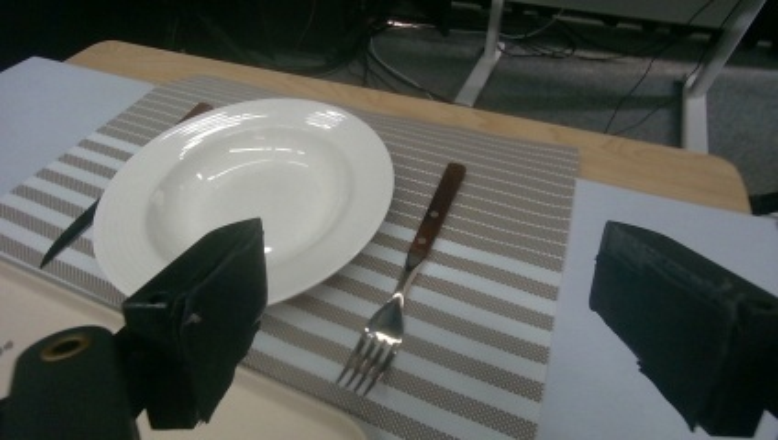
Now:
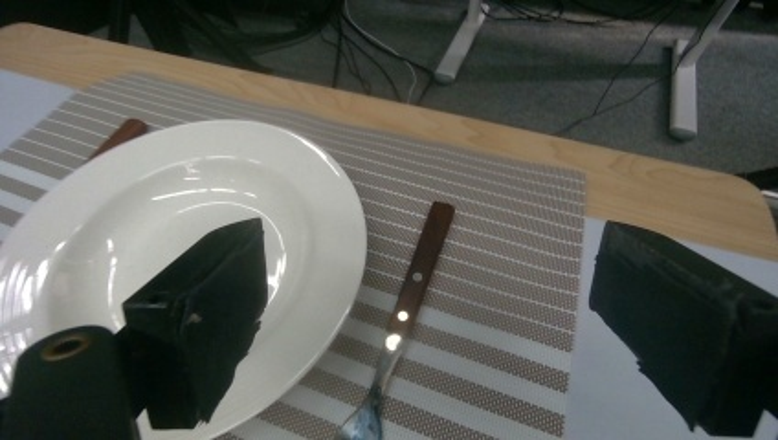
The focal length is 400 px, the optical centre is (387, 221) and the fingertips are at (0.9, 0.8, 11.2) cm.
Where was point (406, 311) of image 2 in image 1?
[425, 238]
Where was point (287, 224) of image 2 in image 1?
[330, 173]
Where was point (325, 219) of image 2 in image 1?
[361, 167]
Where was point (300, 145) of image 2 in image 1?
[343, 118]
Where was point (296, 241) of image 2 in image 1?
[336, 184]
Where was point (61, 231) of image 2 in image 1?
[150, 179]
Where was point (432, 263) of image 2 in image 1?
[446, 208]
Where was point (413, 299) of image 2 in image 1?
[430, 231]
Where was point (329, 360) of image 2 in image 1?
[356, 271]
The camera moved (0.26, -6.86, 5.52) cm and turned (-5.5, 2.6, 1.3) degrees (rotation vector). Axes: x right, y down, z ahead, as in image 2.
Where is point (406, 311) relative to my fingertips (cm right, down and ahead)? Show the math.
Match in image 1: (425, 238)
Lens distortion: small
Corrected for the turn = (425, 238) rotated by (5.5, -2.6, -1.3) degrees = (407, 199)
Disparity in y = 199 − 311 = -112 px
Pixels from centre = 199 − 221 = -22 px
Depth = (focal length × move down − pixels from centre × move ahead) ÷ disparity = (400 × (-6.86) − (-22) × 5.52) ÷ (-112) = (-2744 − (-121.44)) ÷ (-112) = -2622.56 ÷ (-112) = 23.4 cm
Right of the camera = (x − centre x) × depth ÷ focal length = (406 − 387) × 23.4 ÷ 400 = 1.1 cm
Down from the camera = (y − centre y) × depth ÷ focal length = (311 − 221) × 23.4 ÷ 400 = 5.3 cm
From the fingertips = (right, down, depth) − fingertips = (1.1, 5.3, 23.4) − (0.9, 0.8, 11.2) = (0.2, 4.5, 12.2) cm
If I closed now, would that point be between the fingertips? no
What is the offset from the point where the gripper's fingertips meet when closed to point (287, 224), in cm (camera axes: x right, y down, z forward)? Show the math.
Match in image 1: (330, 173)
Lens distortion: small
Corrected for the turn = (330, 173) rotated by (5.5, -2.6, -1.3) degrees = (309, 135)
Disparity in y = 135 − 224 = -89 px
Pixels from centre = 135 − 221 = -86 px
Depth = (focal length × move down − pixels from centre × move ahead) ÷ disparity = (400 × (-6.86) − (-86) × 5.52) ÷ (-89) = (-2744 − (-474.72)) ÷ (-89) = -2269.28 ÷ (-89) = 25.5 cm
Right of the camera = (x − centre x) × depth ÷ focal length = (287 − 387) × 25.5 ÷ 400 = -6.4 cm
Down from the camera = (y − centre y) × depth ÷ focal length = (224 − 221) × 25.5 ÷ 400 = 0.2 cm
From the fingertips = (right, down, depth) − fingertips = (-6.4, 0.2, 25.5) − (0.9, 0.8, 11.2) = (-7.3, -0.6, 14.3) cm
If I closed now, would that point be between the fingertips? no
